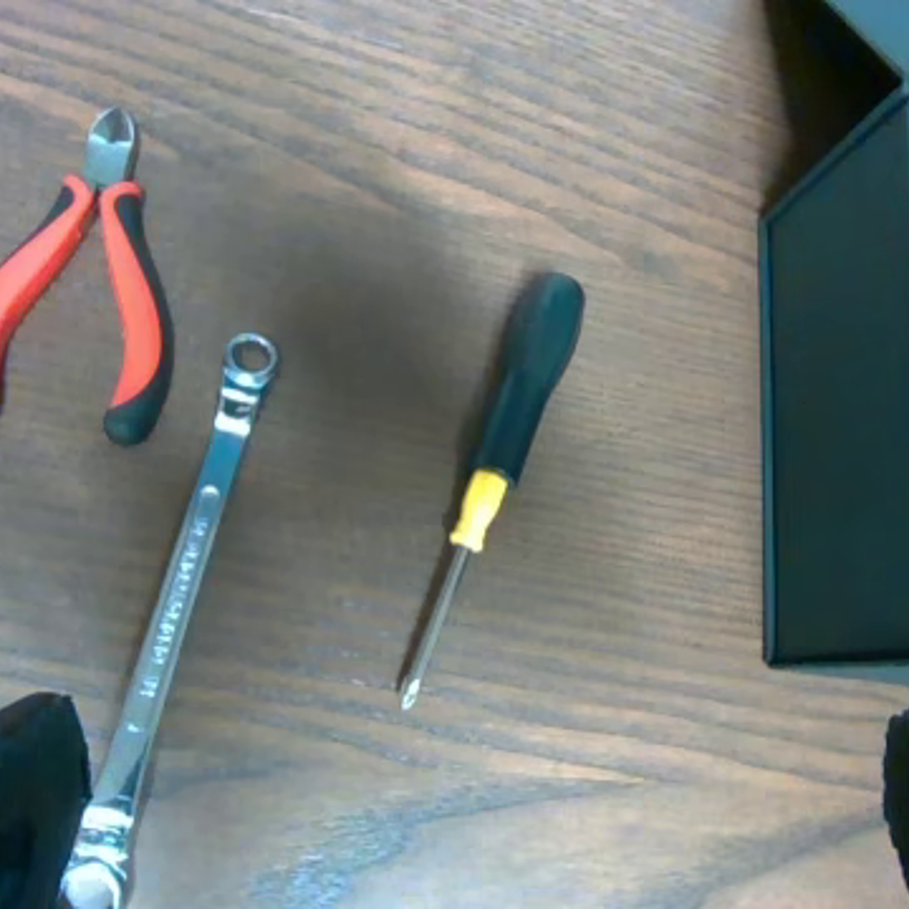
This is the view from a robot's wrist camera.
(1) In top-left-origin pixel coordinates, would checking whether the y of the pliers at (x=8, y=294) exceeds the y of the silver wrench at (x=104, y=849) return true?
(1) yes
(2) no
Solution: (2) no
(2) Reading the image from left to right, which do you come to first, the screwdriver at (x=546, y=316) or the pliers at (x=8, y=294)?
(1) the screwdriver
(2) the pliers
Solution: (2) the pliers
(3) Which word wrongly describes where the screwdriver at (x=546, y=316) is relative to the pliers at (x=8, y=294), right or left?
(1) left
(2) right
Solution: (1) left
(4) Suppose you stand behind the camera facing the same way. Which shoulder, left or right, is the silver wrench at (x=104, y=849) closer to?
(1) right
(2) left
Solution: (2) left
